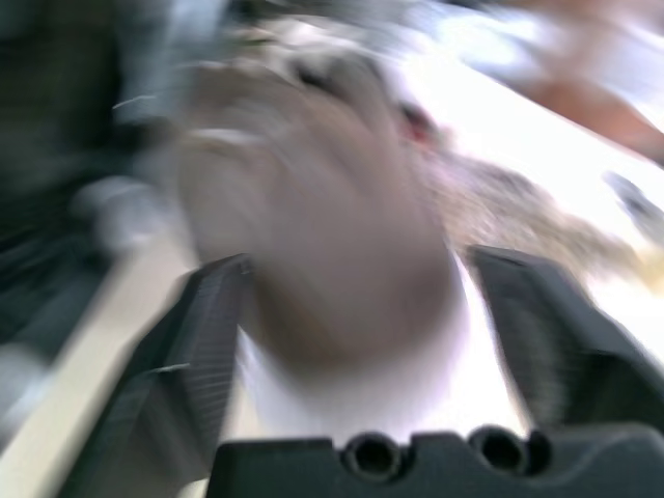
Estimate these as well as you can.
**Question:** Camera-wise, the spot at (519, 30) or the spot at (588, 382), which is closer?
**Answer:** spot at (588, 382)

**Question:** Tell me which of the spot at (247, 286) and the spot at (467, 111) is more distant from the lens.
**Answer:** spot at (467, 111)

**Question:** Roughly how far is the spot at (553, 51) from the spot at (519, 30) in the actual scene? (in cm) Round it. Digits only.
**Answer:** 8

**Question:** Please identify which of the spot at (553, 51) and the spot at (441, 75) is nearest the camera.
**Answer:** spot at (441, 75)

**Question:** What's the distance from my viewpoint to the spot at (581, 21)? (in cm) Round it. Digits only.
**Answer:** 79

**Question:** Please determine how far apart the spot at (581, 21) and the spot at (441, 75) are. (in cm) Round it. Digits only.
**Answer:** 36

